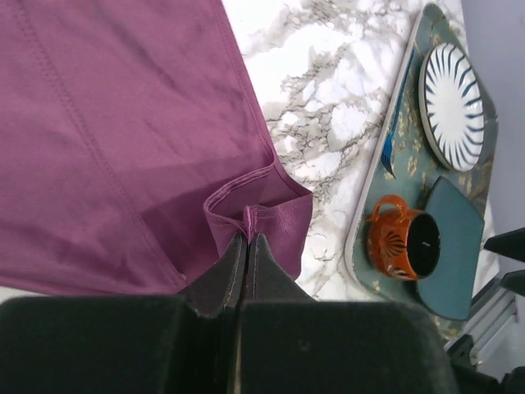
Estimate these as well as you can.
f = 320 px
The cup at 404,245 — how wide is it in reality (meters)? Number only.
0.090
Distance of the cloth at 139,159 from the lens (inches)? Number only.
9.3
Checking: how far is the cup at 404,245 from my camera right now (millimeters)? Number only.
329
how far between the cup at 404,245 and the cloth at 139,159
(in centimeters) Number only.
26.4
